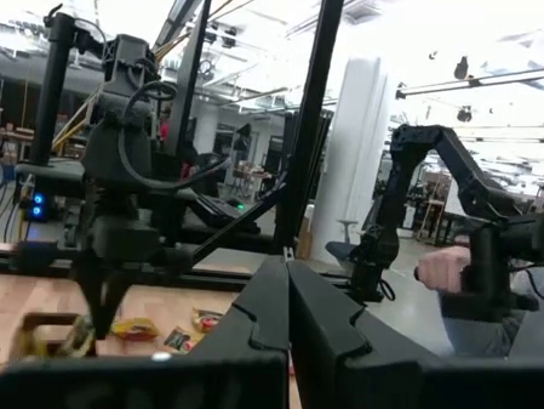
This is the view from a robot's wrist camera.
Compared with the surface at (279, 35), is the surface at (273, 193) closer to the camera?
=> Yep.
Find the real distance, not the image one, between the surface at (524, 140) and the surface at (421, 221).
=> 1.5m.
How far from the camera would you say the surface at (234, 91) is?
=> 5.1m.
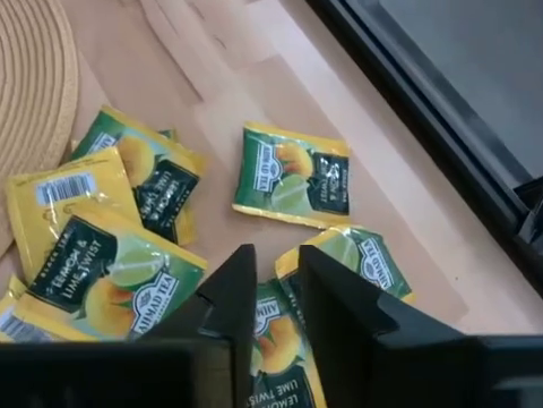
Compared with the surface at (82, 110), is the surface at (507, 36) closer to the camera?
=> Nope.
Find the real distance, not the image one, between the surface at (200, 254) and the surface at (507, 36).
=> 2.1m.
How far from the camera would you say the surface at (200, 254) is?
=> 0.2m.
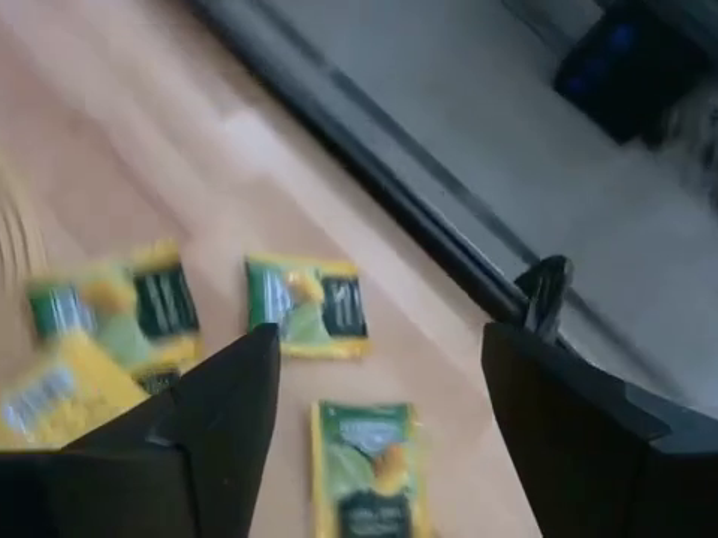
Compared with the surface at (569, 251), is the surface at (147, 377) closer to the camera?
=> Yep.
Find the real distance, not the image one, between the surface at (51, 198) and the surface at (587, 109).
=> 2.6m.
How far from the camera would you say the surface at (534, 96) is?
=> 2.3m.
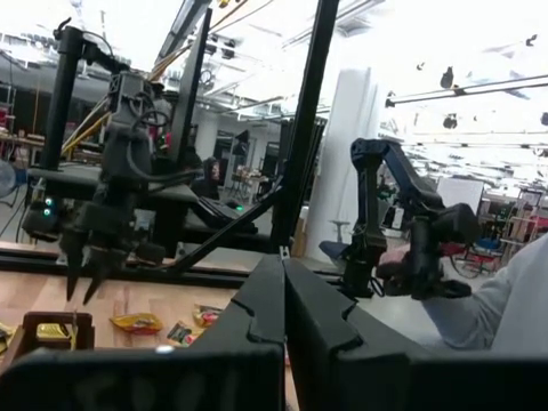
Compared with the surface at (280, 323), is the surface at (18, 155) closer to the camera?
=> Nope.
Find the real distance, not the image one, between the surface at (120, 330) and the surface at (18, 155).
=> 4.6m.
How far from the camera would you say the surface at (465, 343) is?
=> 0.6m.
